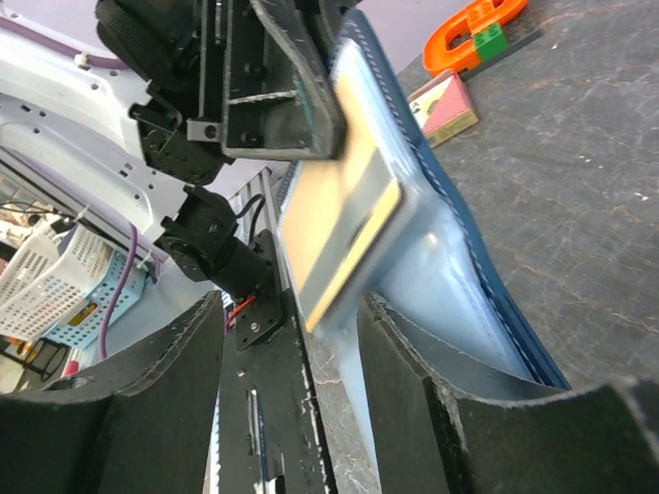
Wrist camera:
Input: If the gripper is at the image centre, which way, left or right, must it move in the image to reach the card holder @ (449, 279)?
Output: right
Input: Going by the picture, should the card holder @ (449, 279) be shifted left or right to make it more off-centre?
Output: right
